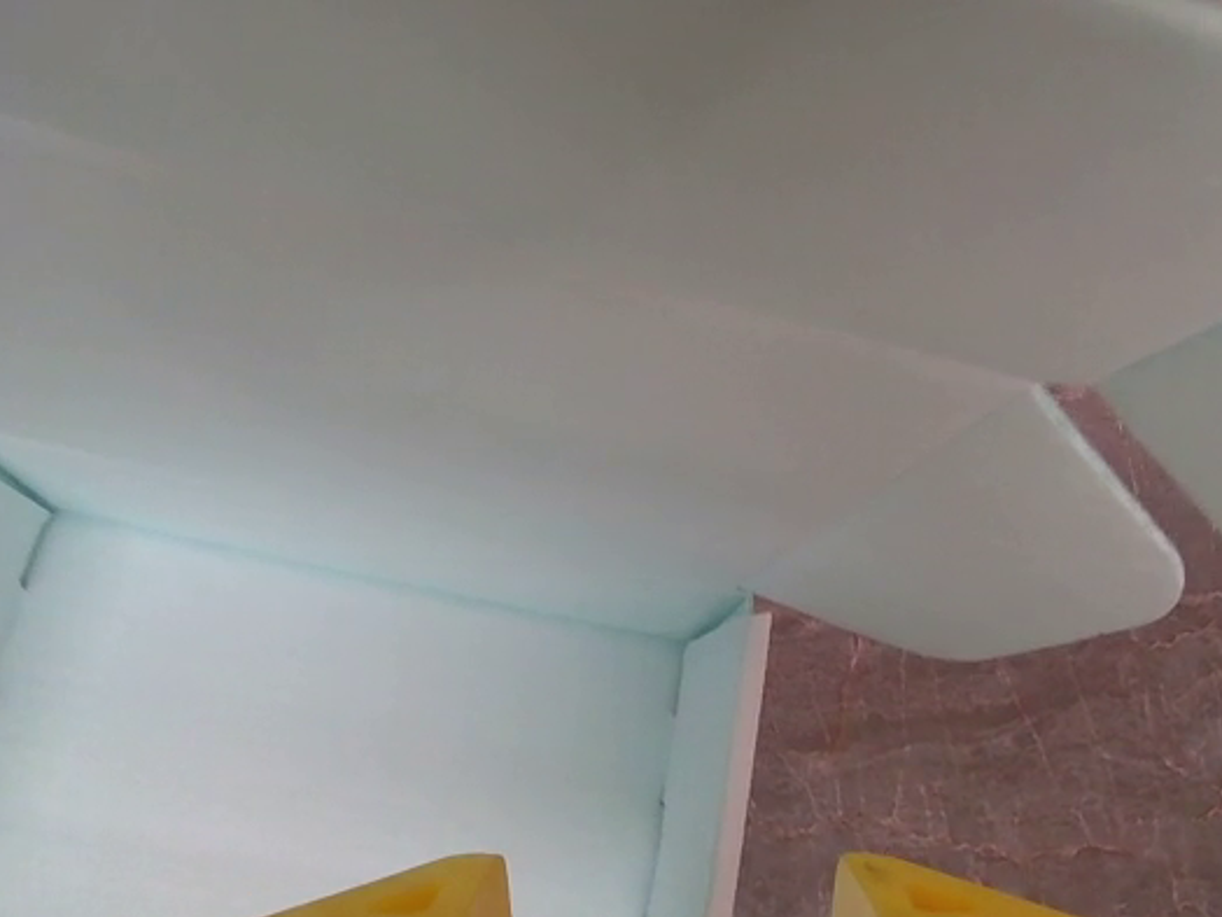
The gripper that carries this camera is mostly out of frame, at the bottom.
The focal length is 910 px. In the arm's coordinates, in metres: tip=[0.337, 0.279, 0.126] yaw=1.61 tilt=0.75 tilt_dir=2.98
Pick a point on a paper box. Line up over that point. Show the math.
Paper box: pixel (315, 726)
Spot straight below the gripper: (584, 854)
Gap right in the image ≈ -0.057 m
Gap up in the image ≈ 0.026 m
Image right, in the arm's axes = (cos(yaw), sin(yaw)) = (cos(1.61), sin(1.61)) = (-0.039, 0.999)
Image up, in the arm's axes = (-sin(yaw), cos(yaw)) = (-0.999, -0.039)
Move = gap right · image right + gap up · image up = -0.057 · (-0.039, 0.999) + 0.026 · (-0.999, -0.039) = (-0.024, -0.058) m
New position = tip + move = (0.337, 0.279) + (-0.024, -0.058) = (0.313, 0.221) m
Length of the move = √((-0.024)² + (-0.058)²) = 0.063 m
Lined up already (within 0.02 m)? 0.063 ≥ 0.02, so no
